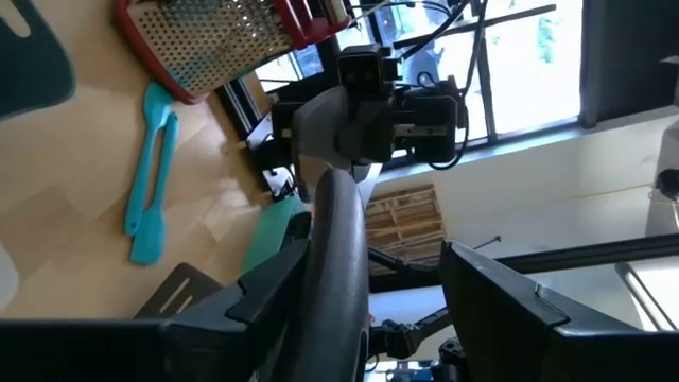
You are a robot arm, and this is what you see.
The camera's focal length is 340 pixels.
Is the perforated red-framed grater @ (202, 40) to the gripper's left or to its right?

left

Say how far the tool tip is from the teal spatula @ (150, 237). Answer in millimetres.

about 362mm

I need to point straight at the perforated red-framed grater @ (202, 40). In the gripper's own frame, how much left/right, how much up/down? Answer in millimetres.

left: 185mm and up: 90mm

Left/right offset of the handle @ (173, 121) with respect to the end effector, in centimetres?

left: 23.9cm

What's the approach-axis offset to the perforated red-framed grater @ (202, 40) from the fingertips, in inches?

about 14.3in

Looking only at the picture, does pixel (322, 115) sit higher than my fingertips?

yes

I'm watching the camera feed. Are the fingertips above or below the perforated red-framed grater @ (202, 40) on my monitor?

below

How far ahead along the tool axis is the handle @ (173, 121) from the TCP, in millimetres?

about 368mm

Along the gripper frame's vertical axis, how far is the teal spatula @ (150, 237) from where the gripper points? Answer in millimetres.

down: 123mm

